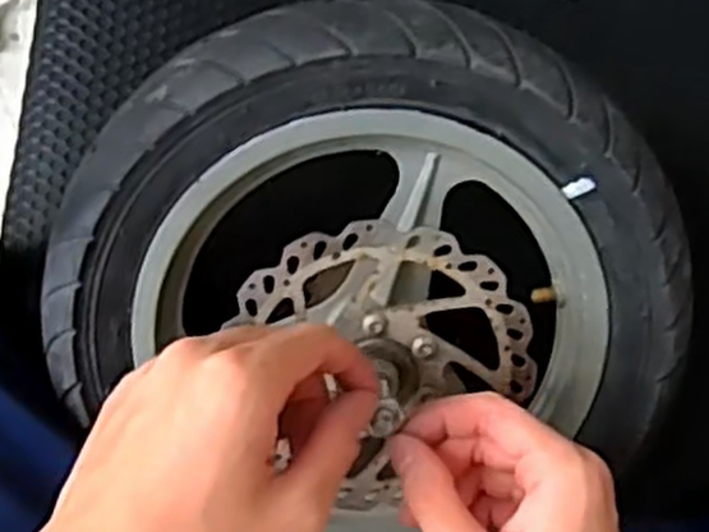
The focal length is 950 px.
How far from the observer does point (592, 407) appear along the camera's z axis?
44.7 cm

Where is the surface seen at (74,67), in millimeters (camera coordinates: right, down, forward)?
(-146, -103, 506)

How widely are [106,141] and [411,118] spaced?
12.8 cm

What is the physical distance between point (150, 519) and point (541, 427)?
14.8 cm

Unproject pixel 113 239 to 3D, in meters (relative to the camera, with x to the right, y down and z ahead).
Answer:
(-0.102, -0.010, 0.406)

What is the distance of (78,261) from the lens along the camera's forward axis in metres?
0.41

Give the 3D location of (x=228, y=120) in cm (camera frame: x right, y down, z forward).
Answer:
(-5.1, -5.8, 39.1)

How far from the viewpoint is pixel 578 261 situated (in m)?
0.43

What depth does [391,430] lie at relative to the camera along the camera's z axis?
1.206ft

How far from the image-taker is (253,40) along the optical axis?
38.9cm

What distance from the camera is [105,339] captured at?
0.42 metres

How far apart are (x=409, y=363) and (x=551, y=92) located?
0.13 metres

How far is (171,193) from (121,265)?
4.0 centimetres

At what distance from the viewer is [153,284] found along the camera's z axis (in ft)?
1.38

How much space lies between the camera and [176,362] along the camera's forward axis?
1.045 feet

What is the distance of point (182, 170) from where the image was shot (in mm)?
399
